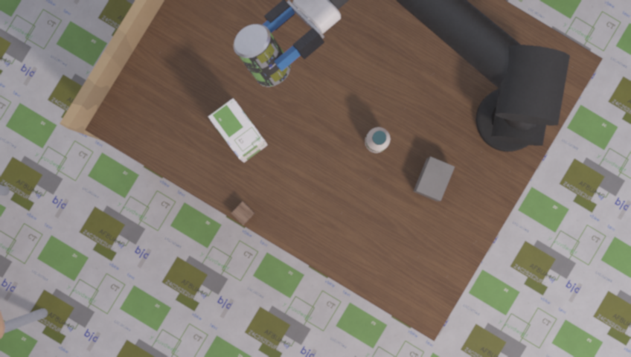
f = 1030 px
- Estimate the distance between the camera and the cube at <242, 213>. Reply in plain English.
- 2.24 m, roughly.
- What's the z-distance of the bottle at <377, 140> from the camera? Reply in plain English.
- Looks like 2.17 m.
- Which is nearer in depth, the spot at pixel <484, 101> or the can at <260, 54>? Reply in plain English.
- The can at <260, 54>, it seems.
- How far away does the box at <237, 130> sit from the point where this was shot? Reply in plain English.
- I'd say 2.11 m.
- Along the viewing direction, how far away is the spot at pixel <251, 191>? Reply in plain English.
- Roughly 2.28 m.
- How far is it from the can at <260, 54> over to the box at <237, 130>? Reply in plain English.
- The distance is about 0.27 m.
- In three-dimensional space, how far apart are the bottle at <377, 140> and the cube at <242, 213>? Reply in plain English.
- I'd say 0.34 m.
